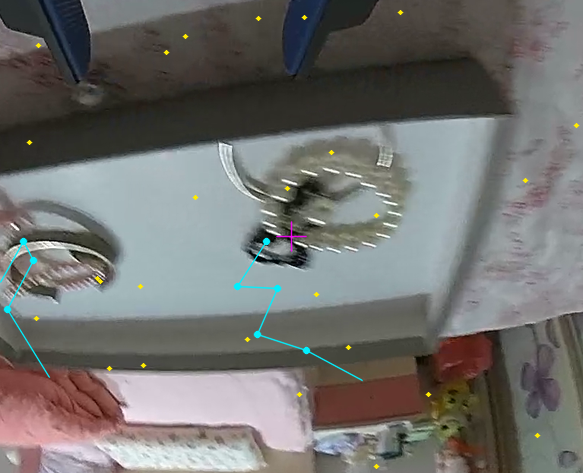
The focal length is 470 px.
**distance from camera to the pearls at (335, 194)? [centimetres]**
22.1

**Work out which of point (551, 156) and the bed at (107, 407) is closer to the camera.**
point (551, 156)

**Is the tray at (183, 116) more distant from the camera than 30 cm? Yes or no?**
No

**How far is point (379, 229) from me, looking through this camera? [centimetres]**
23.8

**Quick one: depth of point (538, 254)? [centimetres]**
28.7

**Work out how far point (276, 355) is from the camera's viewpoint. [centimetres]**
31.9

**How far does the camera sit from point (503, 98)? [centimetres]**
15.0

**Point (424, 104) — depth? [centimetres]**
15.0

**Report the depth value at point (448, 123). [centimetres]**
19.1

